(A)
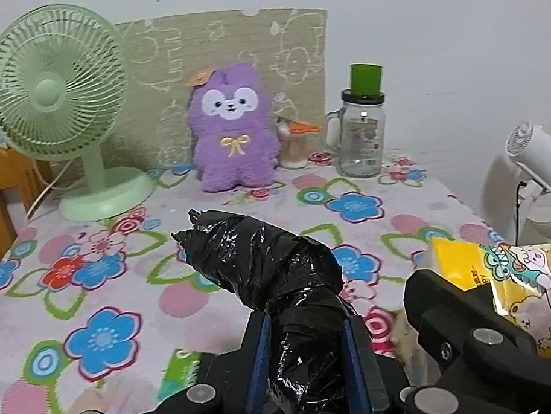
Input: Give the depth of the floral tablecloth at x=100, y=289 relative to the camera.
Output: about 37.4 cm
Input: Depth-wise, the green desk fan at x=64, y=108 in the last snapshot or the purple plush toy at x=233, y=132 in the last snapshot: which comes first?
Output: the green desk fan
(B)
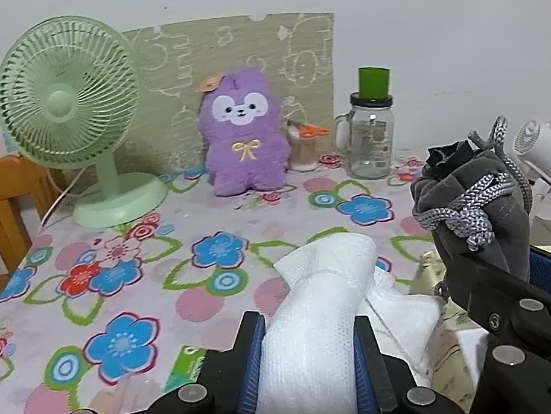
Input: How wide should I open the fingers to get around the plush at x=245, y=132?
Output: about 13.6 cm
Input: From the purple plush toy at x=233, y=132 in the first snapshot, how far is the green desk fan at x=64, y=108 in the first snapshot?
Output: about 26.3 cm
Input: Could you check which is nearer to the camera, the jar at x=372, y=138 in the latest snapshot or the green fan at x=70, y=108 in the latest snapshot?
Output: the green fan
